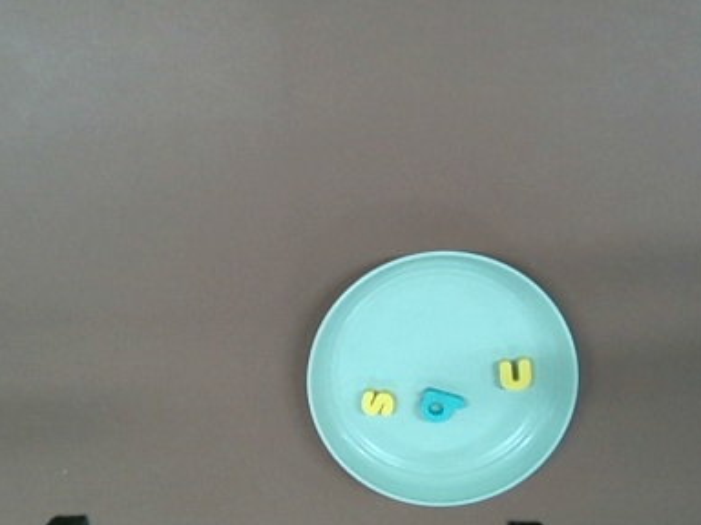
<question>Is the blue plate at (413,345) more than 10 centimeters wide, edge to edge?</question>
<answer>Yep.</answer>
